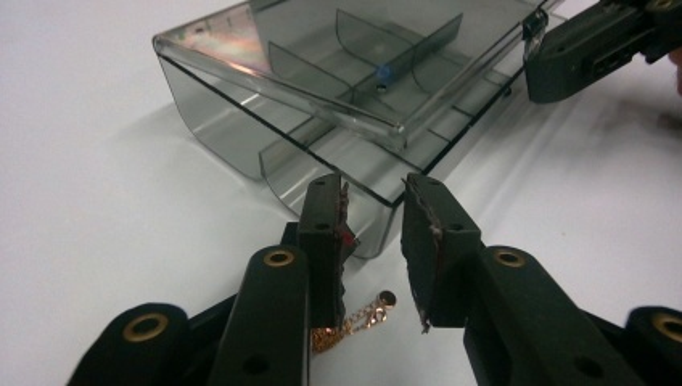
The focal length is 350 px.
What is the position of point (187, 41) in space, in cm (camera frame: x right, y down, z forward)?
(-6.7, -6.7, 15.3)

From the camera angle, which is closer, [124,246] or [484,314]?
[484,314]

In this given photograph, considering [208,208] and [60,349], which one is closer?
[60,349]

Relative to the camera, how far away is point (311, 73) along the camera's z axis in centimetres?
18.2

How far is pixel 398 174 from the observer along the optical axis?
0.170 m

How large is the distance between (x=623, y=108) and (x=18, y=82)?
1.213 ft

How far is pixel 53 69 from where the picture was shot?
0.207 m

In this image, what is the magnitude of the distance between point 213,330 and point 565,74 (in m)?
0.156

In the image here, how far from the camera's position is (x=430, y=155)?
0.181m

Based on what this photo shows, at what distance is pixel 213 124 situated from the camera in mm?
152

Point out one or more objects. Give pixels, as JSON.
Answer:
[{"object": "small gold chain", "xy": [354, 316]}]

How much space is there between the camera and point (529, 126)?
0.207 meters

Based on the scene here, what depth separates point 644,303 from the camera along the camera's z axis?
0.139 metres

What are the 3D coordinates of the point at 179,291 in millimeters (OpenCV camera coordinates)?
(-59, 37, 128)

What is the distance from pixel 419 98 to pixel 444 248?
0.507 ft

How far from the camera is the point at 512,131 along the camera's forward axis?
0.665ft

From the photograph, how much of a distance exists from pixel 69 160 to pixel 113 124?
2.8 cm

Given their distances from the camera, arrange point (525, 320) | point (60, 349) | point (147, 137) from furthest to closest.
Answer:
point (147, 137), point (60, 349), point (525, 320)
